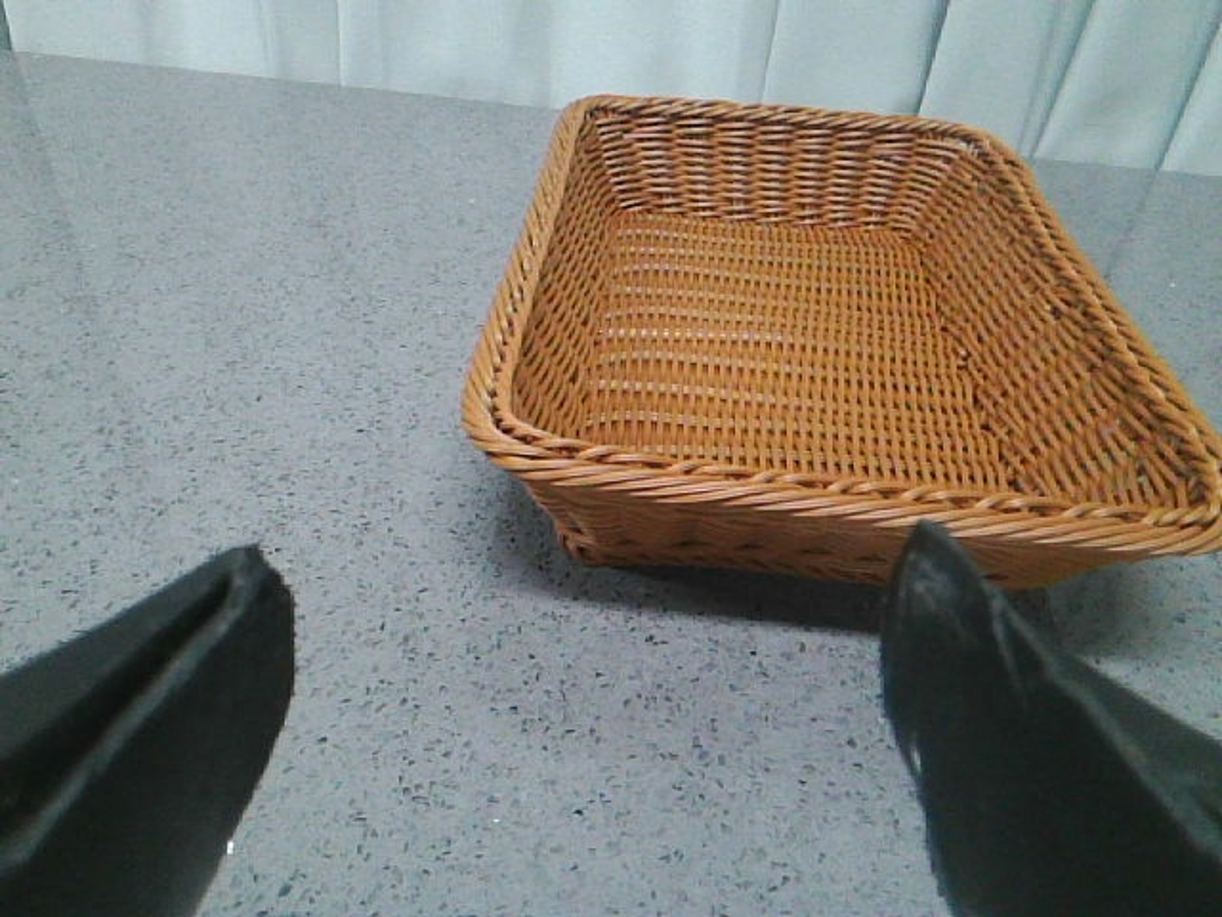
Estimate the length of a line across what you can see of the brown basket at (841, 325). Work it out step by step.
Actual span: about 24.6 cm
Opposite edges: (486, 322), (1165, 363)
Apparent span = sqrt((1165 - 486)^2 + (363 - 322)^2) = 680 px
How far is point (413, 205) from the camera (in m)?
0.555
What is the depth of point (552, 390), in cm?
35.9
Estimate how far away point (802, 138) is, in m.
0.534
